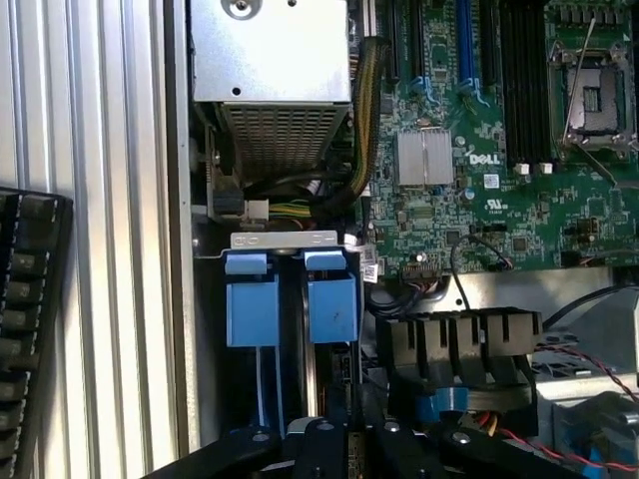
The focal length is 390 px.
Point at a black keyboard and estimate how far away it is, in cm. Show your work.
Position in the image: (34, 219)
Edges: (36, 193), (36, 437)
Apparent size = 437 - 193 = 244 px
True size ≈ 17.7 cm
Distance = focal length · true size / apparent size = 390 · 17.7 / 244 = 28.3 cm
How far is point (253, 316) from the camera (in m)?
0.160
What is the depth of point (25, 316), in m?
0.261
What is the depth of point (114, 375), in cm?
30.5
